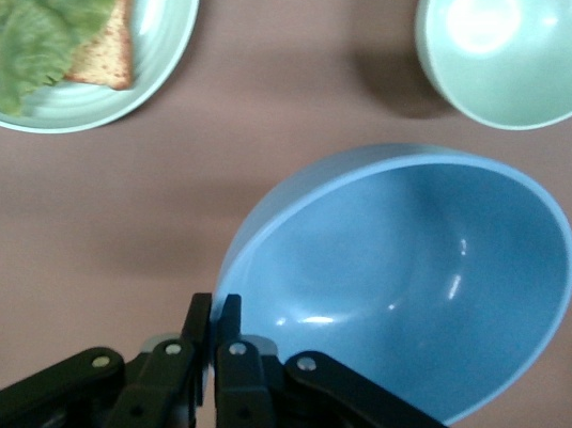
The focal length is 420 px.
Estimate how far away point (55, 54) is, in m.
0.242
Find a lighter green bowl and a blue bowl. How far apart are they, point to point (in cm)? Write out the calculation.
Lighter green bowl: pixel (498, 14), depth ≈ 27.7 cm
Blue bowl: pixel (417, 263), depth ≈ 19.1 cm
Gap in the image plane ≈ 17.6 cm
Depth gap = 27.7 − 19.1 = 8.6 cm
Straight-line distance = √(gap in the image plane² + depth gap²) = √(17.6² + 8.6²) = 19.6 cm
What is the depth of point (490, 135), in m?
0.316
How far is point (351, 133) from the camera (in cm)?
30.9
